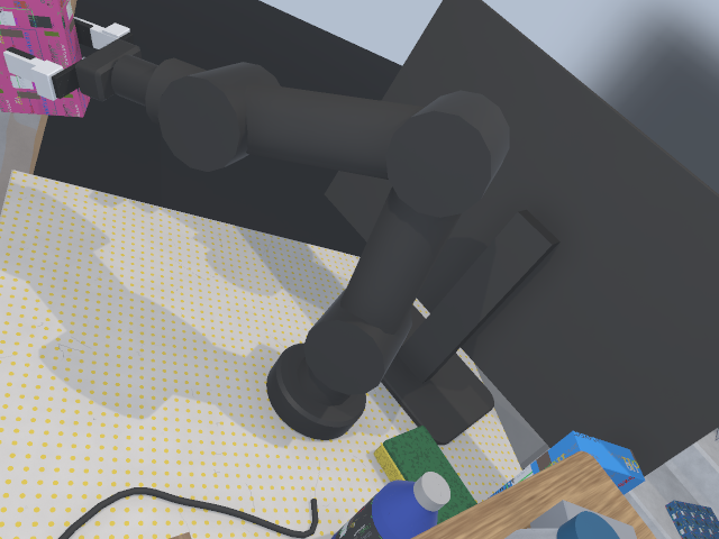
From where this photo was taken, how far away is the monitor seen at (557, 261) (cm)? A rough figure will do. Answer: Depth: 71 cm.
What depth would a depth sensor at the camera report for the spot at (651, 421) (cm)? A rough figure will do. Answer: Looks like 68 cm.
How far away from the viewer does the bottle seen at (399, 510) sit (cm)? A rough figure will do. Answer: Approximately 53 cm.
